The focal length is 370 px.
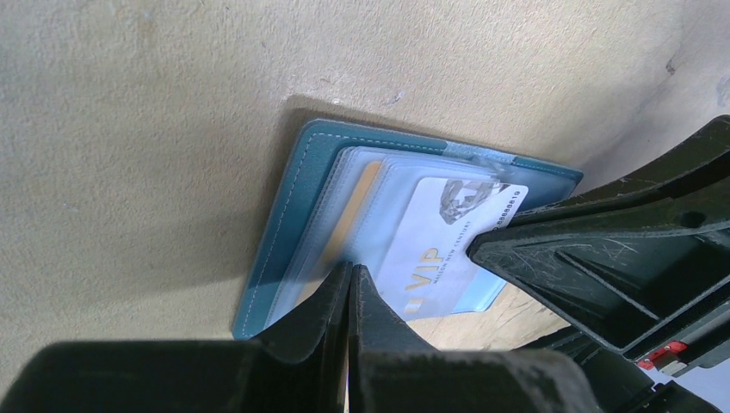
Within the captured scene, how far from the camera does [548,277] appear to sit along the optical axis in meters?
0.165

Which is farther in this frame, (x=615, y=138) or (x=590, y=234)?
(x=615, y=138)

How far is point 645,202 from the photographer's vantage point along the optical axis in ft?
0.502

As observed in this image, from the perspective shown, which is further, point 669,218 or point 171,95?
point 669,218

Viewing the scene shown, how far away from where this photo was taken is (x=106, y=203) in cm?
10.1

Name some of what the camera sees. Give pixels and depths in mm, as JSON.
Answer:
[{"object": "gold-tan card", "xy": [351, 208], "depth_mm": 130}, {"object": "card holder", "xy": [289, 215], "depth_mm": 123}, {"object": "white credit card", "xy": [430, 249], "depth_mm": 161}]

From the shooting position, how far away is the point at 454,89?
131 millimetres

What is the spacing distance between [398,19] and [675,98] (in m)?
0.185

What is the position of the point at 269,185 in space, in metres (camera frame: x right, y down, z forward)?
(-0.033, -0.008, 0.120)

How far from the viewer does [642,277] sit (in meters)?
0.157

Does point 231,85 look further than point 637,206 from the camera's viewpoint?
No

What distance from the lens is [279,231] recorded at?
0.126 metres

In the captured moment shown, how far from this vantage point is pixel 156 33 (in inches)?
3.28

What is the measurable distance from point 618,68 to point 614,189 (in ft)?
0.179

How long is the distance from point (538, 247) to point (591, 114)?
0.073 meters

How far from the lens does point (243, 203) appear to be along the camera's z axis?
12.0cm

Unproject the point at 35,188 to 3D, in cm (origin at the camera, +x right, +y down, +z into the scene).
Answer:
(-8.3, -0.5, 9.1)

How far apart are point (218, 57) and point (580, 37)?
13.3 centimetres
